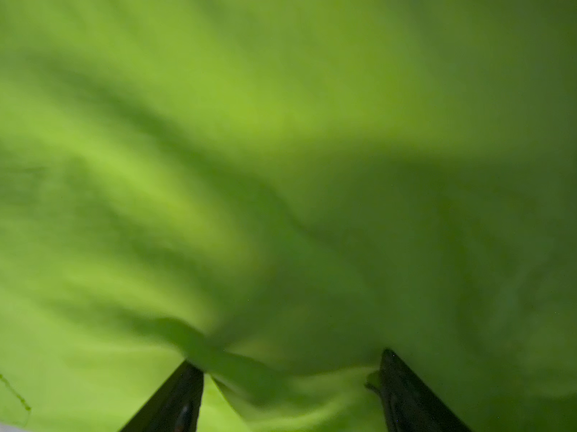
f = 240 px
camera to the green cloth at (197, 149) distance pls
From the lens, the green cloth at (197, 149) is about 7.6 centimeters away.
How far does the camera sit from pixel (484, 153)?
Pixel (484, 153) has a depth from the camera of 7.5 centimeters.
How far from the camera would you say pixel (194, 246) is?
The estimated depth of pixel (194, 246) from the camera is 8.4 centimeters.
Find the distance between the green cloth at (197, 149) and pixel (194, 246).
Measured point to point, the green cloth at (197, 149) and pixel (194, 246) are 3.0 centimeters apart.
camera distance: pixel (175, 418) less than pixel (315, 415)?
yes
